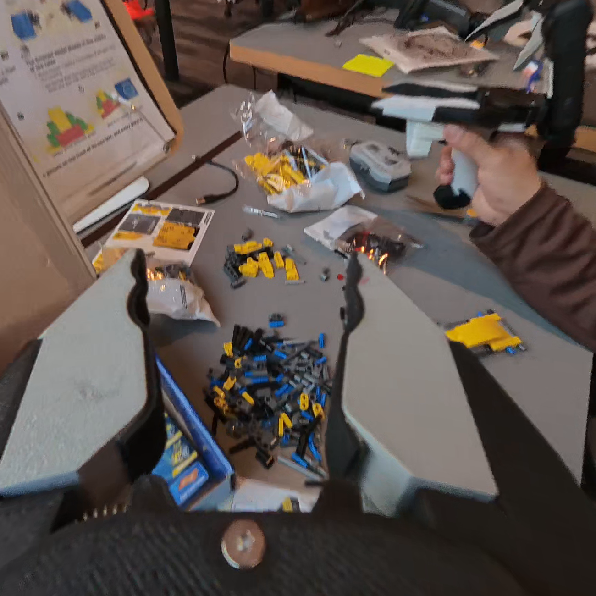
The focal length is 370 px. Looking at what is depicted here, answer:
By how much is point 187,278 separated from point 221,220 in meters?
0.15

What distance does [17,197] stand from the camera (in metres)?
0.30

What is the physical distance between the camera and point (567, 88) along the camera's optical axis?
37.2 centimetres

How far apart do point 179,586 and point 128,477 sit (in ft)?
0.09

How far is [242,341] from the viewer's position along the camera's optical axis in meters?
0.40

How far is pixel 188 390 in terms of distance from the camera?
14.26 inches

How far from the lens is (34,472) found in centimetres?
5.7

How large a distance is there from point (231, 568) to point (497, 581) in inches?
1.36

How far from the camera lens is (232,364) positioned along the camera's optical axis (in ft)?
1.24

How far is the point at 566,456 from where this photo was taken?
37.1 cm

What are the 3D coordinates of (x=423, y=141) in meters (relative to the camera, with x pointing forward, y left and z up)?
(0.414, -0.129, 0.169)

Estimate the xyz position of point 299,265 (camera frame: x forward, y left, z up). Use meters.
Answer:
(0.486, 0.005, 0.045)

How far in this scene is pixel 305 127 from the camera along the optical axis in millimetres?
693

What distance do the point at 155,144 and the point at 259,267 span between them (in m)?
0.23

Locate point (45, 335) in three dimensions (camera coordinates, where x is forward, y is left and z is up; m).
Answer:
(0.082, 0.062, -0.009)

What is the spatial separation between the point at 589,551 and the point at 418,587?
28 mm

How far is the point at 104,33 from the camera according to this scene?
0.43 m

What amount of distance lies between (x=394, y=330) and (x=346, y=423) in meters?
0.03
